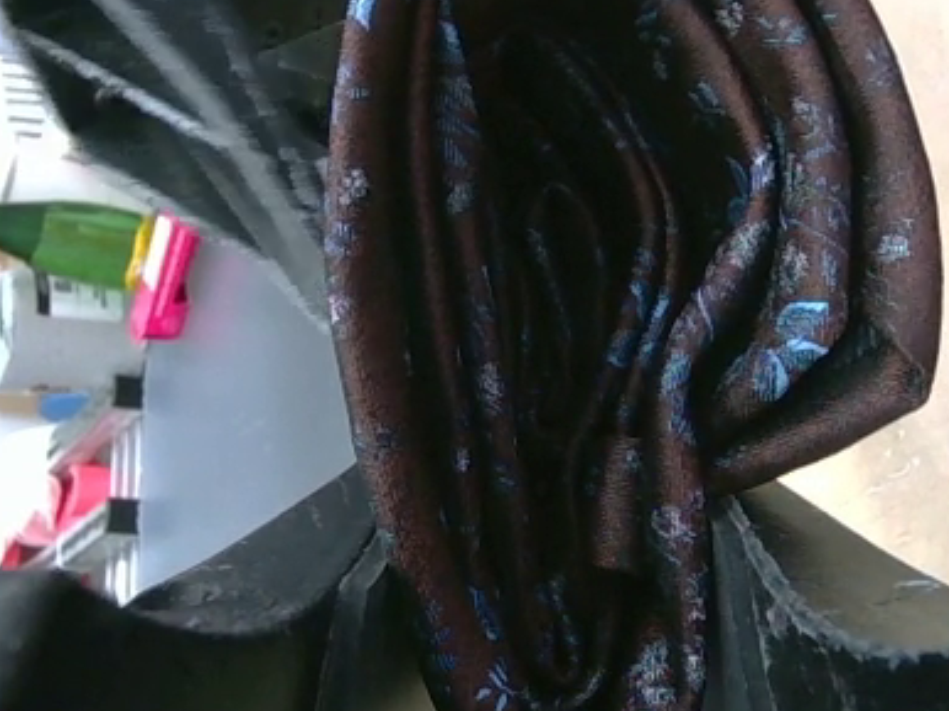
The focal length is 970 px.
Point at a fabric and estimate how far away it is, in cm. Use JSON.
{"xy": [633, 249], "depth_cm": 10.7}
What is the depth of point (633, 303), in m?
0.104
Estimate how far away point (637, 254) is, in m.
0.106
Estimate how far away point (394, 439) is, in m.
0.085
